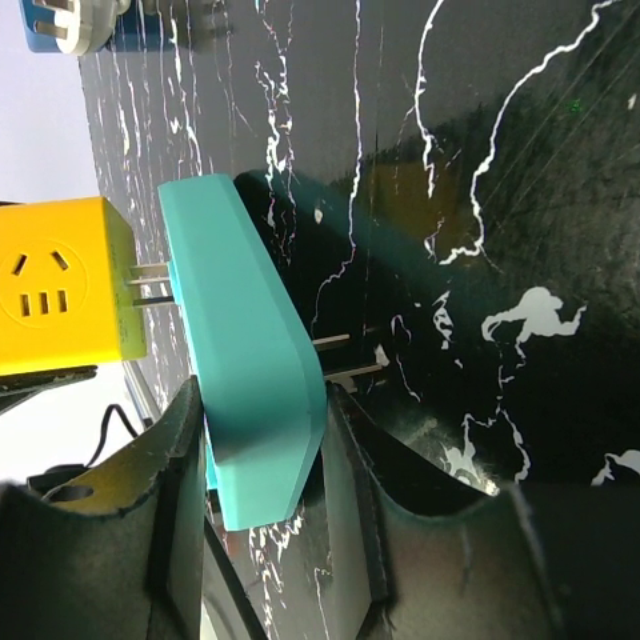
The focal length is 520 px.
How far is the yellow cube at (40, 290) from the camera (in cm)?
18.1
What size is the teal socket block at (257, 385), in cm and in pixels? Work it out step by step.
Real span ≈ 13.8 cm
Endpoints: (217, 175), (283, 519)
Span in the image = √((283 − 217)² + (519 − 175)²) = 350 px
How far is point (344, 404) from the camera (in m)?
0.123
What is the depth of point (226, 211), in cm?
18.6
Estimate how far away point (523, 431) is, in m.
0.105
